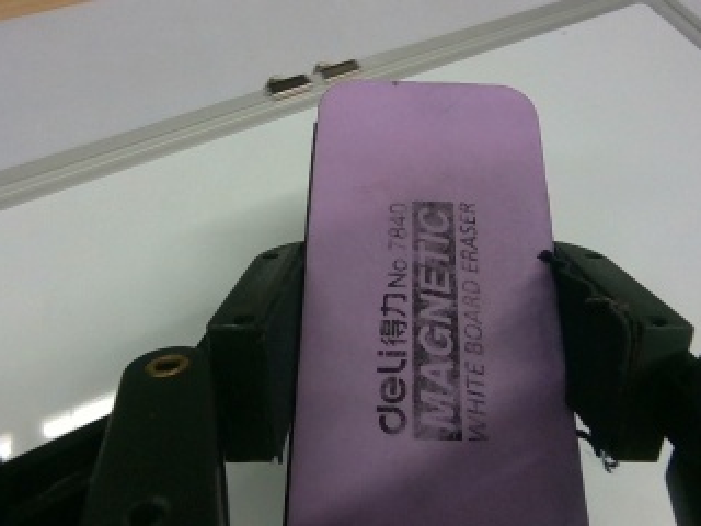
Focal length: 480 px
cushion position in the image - Can't see any cushion
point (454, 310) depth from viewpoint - 3.1in
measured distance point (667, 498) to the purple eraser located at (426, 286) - 5.0in
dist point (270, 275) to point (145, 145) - 5.8in
